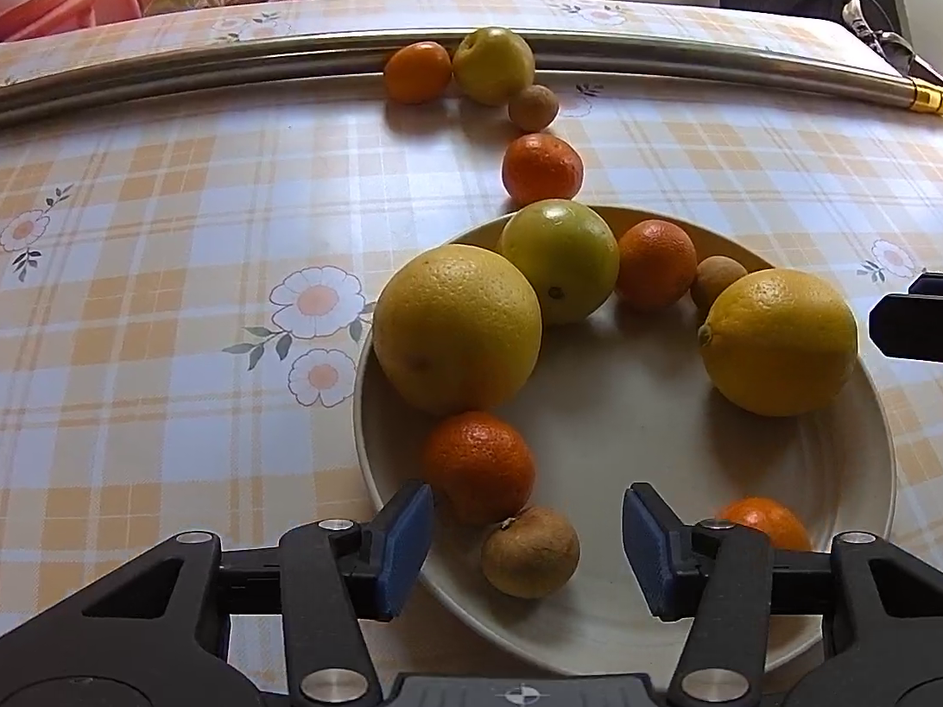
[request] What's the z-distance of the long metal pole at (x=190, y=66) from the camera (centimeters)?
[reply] 32.4 cm.
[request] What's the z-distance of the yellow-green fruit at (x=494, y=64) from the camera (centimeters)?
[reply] 33.3 cm.
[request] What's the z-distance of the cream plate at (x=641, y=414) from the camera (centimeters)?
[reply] 23.7 cm.
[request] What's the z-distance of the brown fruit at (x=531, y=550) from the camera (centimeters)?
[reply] 17.5 cm.
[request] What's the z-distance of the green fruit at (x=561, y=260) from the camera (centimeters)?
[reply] 23.0 cm.
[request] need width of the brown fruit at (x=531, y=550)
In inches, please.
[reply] 1.1 in.
